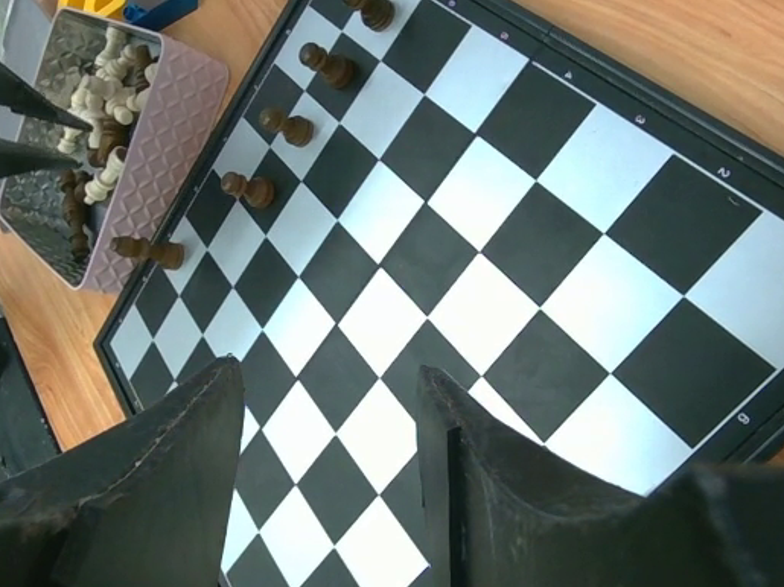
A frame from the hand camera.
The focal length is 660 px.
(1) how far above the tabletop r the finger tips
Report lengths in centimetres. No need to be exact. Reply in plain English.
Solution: The tips are 14 centimeters up.
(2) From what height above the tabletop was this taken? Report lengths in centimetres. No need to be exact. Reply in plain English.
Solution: The camera is at 25 centimeters.
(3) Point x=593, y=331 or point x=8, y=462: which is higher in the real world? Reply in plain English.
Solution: Point x=593, y=331 is higher.
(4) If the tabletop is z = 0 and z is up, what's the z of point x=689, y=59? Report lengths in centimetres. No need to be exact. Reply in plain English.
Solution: It's 0 centimeters up.
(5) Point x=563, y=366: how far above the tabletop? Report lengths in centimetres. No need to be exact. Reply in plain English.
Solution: It's 2 centimeters up.
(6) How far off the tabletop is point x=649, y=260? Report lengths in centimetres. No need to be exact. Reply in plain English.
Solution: Its height is 2 centimeters.
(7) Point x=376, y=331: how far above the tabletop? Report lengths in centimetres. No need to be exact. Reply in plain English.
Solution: Its height is 2 centimeters.
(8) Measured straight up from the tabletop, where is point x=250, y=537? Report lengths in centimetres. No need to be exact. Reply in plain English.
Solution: Its height is 2 centimeters.
